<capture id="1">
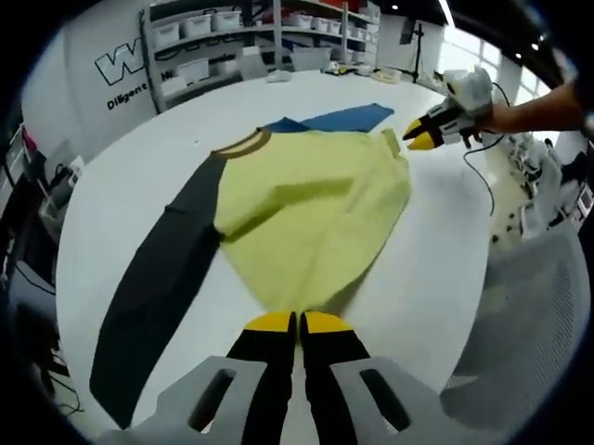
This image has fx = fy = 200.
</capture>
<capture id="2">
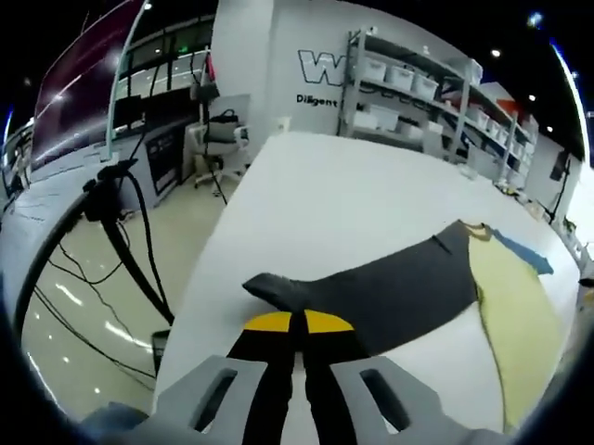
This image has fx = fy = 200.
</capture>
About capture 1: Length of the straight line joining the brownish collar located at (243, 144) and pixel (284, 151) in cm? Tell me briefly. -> About 9.3 centimetres apart.
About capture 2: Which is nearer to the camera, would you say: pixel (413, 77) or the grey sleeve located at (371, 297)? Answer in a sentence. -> I'd say the grey sleeve located at (371, 297).
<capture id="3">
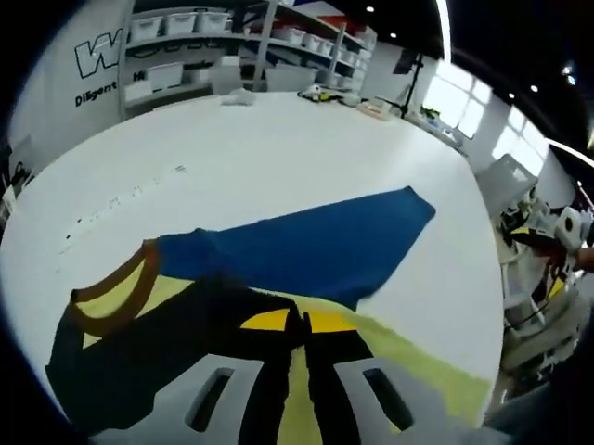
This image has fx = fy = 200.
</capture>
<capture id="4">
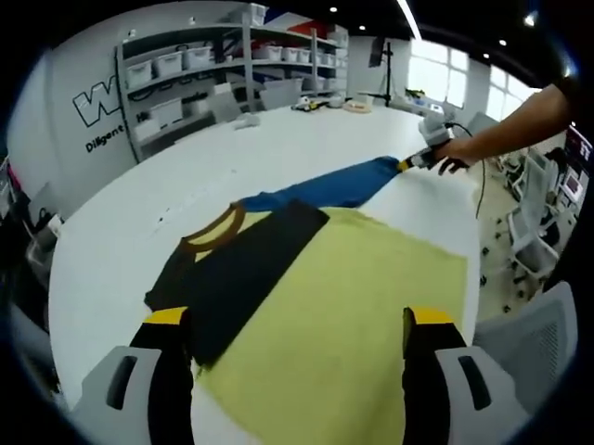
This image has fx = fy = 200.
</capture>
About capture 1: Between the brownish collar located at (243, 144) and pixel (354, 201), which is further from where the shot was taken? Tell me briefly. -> The brownish collar located at (243, 144), by depth.
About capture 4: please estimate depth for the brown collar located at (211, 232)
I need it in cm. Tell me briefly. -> Close to 31.5 centimetres.
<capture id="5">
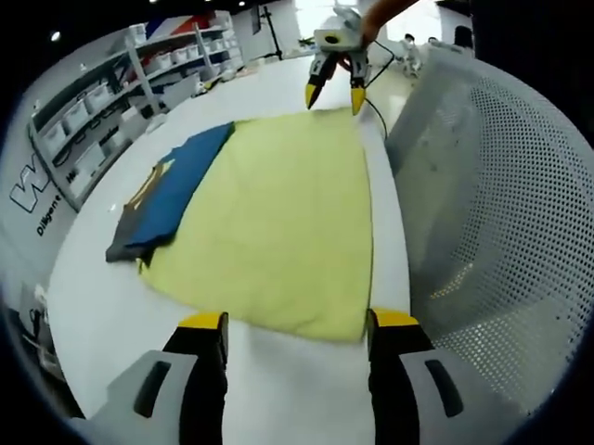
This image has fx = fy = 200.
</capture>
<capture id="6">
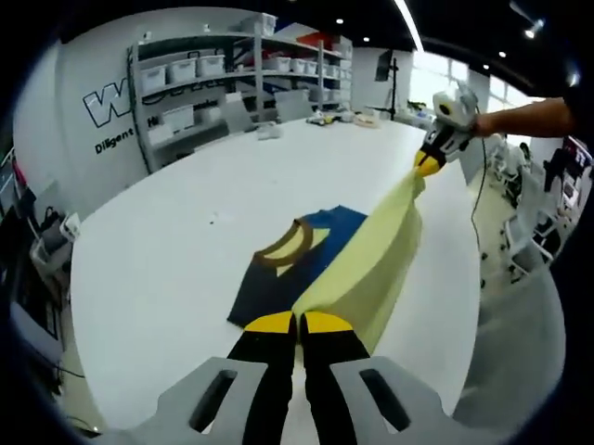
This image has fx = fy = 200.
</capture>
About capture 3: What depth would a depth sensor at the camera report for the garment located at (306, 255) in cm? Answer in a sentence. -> The depth is 20.3 centimetres.
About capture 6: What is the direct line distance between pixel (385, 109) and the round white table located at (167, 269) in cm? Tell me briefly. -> Approximately 223.3 centimetres.
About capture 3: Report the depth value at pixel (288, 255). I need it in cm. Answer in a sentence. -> That's 19.8 centimetres.
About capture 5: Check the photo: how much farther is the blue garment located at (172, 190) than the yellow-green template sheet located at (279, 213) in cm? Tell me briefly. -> 7.1 centimetres.
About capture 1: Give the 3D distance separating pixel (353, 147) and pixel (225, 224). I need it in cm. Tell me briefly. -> Estimated: 26.0 centimetres.
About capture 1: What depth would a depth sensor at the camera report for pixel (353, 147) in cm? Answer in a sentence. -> I'd estimate 33.7 centimetres.
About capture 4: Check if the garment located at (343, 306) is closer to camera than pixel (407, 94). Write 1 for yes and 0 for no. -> 1
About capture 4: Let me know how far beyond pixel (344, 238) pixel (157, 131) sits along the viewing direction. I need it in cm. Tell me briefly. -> by 107.8 centimetres
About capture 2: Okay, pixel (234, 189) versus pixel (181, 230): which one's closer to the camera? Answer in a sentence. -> I'd say pixel (181, 230).
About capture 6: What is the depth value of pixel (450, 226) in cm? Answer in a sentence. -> Pixel (450, 226) sits about 40.6 centimetres away.
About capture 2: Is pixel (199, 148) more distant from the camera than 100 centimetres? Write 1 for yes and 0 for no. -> 1
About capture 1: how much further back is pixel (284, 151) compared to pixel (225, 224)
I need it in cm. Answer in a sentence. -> The gap is 11.2 centimetres.
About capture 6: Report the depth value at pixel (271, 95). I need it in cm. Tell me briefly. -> Roughly 291.1 centimetres from the viewpoint.
